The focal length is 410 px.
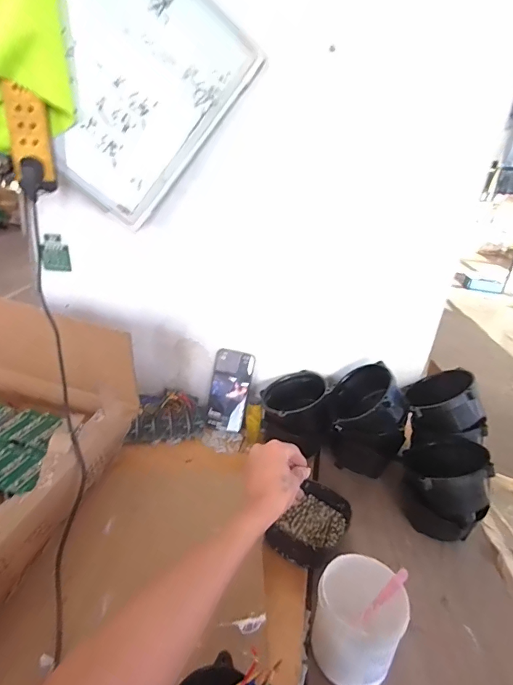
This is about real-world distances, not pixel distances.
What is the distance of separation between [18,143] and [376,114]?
56.6 centimetres

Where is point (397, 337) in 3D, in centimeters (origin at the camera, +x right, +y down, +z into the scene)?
(26.9, -0.9, 78.7)

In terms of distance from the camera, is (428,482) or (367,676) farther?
(428,482)

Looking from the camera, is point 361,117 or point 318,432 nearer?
point 361,117

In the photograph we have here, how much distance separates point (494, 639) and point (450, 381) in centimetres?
39.1

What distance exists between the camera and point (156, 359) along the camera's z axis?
34.51 inches

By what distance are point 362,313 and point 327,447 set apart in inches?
10.71

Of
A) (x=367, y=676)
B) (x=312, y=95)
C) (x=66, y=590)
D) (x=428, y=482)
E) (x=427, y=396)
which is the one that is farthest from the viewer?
(x=427, y=396)

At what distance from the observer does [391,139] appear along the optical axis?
0.69 metres

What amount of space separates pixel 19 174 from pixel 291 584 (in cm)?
72.6

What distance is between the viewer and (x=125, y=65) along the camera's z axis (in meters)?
0.63

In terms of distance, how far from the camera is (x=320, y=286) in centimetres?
82.6

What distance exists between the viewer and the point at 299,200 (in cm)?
76.9

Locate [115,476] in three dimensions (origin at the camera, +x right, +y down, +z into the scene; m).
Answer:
(-0.230, 0.218, 0.673)

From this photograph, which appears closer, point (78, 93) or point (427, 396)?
point (78, 93)

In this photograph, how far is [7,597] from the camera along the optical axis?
0.46 m

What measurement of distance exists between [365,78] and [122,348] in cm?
58.1

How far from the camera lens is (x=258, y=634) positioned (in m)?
0.49

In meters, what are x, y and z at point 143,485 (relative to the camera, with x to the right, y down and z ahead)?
(-0.183, 0.233, 0.671)

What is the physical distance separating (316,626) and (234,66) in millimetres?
789

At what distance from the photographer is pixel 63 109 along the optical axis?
0.64 metres

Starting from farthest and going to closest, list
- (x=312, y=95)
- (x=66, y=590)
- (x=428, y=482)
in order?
(x=312, y=95) > (x=428, y=482) > (x=66, y=590)

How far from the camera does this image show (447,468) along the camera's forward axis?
0.69 m
